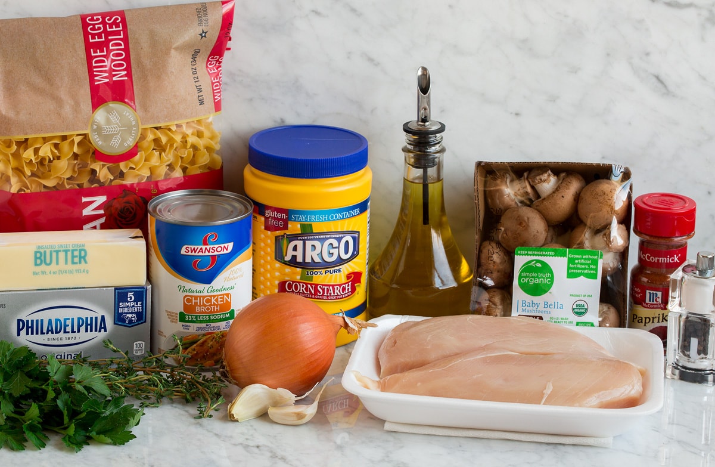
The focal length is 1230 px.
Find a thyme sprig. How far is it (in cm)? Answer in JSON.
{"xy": [158, 379], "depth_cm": 85.1}
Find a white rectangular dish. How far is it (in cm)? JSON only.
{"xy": [512, 413], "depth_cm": 80.0}
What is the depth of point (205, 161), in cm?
95.7
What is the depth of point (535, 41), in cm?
96.2
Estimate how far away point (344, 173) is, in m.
0.91
